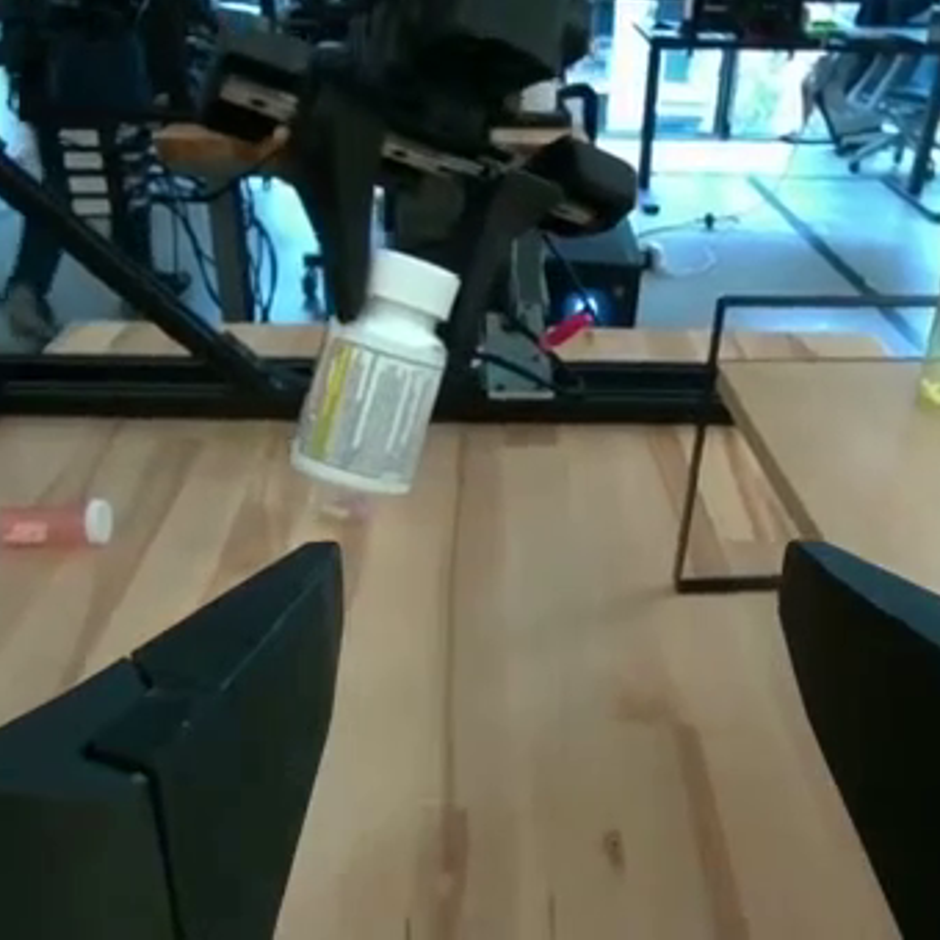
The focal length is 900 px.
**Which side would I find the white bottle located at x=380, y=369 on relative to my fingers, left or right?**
left

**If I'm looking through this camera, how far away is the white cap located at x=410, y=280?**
approx. 13.6 inches

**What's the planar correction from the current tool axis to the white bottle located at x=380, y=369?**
left by 2.3 inches, then down by 1.7 inches

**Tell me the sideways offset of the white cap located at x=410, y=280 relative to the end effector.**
left by 1.8 inches

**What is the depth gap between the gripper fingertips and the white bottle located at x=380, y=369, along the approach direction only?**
approx. 9.3 inches

